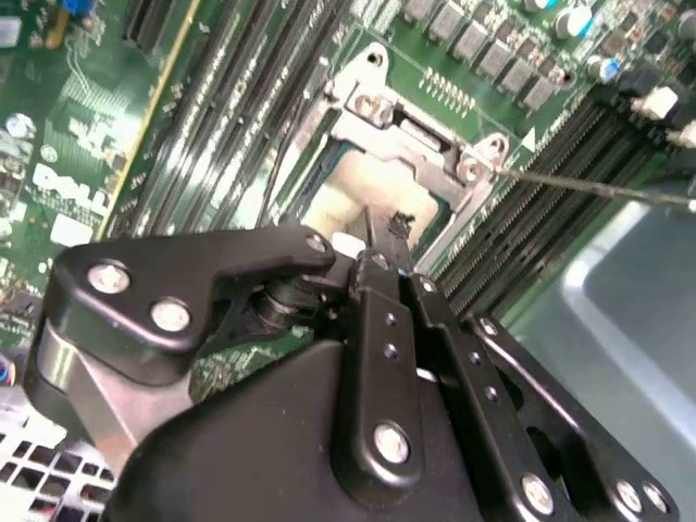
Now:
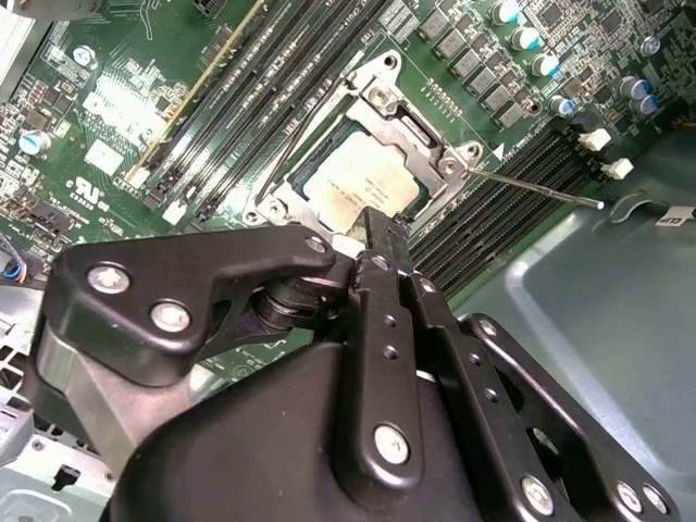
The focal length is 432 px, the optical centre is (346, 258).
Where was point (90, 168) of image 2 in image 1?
[59, 246]
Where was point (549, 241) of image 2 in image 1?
[611, 235]
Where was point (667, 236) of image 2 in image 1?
out of view
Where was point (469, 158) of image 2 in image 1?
[493, 155]
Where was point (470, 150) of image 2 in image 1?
[493, 145]
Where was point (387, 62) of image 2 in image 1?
[371, 60]
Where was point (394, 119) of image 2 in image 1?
[391, 127]
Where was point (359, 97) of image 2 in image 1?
[344, 109]
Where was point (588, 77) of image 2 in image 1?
[633, 25]
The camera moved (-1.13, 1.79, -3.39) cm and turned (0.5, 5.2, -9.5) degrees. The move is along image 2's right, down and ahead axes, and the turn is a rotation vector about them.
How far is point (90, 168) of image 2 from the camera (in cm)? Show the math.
In image 1: (59, 246)
Lens distortion: small
Corrected for the turn = (59, 246) rotated by (-0.5, -5.2, 9.5) degrees = (5, 195)
Parallax in x = 5 - 90 = -85 px
Pixels from centre = 5 - 346 = -341 px
Depth = (focal length × move right - pixels from centre × move ahead) / parallax = (432 × (-1.13) - (-341) × (-3.39)) / (-85) = (-488.16 - 1155.99) / (-85) = -1644.15 / (-85) = 19.3 cm
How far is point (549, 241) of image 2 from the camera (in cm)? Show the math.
In image 1: (611, 235)
Lens distortion: small
Corrected for the turn = (611, 235) rotated by (-0.5, -5.2, 9.5) degrees = (560, 279)
Parallax in y = 279 - 241 = 38 px
Pixels from centre = 279 - 258 = 21 px
Depth = (focal length × move down - pixels from centre × move ahead) / parallax = (432 × 1.79 - 21 × (-3.39)) / 38 = (773.28 - (-71.19)) / 38 = 844.47 / 38 = 22.2 cm
